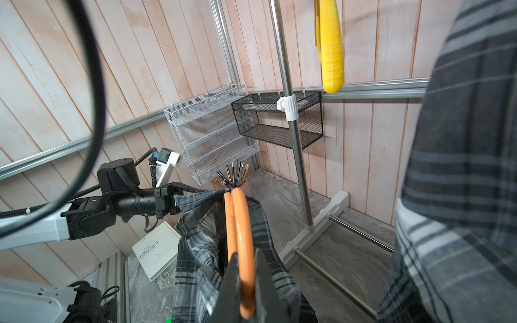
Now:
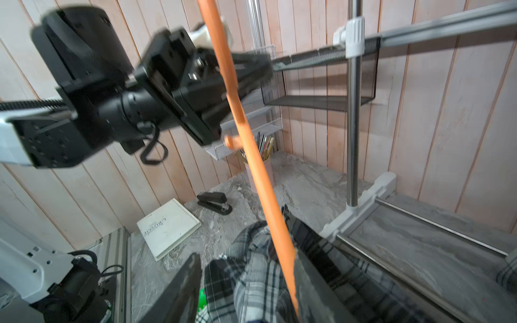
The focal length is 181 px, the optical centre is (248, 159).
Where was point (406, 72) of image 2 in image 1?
[345, 115]
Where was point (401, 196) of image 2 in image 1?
[352, 211]
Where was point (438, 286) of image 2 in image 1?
[365, 287]
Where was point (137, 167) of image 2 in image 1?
hidden
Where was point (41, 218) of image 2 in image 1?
[45, 252]
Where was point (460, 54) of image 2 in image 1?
[376, 107]
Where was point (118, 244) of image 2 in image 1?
[116, 268]
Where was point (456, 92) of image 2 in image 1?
[378, 134]
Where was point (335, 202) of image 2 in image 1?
[301, 219]
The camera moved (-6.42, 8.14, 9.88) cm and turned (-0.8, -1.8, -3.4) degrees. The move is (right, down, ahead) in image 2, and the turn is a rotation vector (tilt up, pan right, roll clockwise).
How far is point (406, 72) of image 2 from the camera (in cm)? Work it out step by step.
Match in image 1: (345, 115)
Lens distortion: small, but non-square pixels can throw off triangulation
Estimated depth ≈ 43.0 cm
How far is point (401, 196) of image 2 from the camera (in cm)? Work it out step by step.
Match in image 1: (352, 211)
Lens distortion: small
Corrected for the turn = (352, 211) rotated by (0.8, 1.8, 3.4) degrees = (356, 216)
Parallax in x = 356 - 401 = -45 px
Pixels from centre = 356 - 248 = 108 px
Depth = (focal length * move right - pixels from centre * move ahead) / parallax = (181 * (-6.42) - 108 * 9.88) / (-45) = (-1162.02 - 1067.04) / (-45) = -2229.06 / (-45) = 49.5 cm
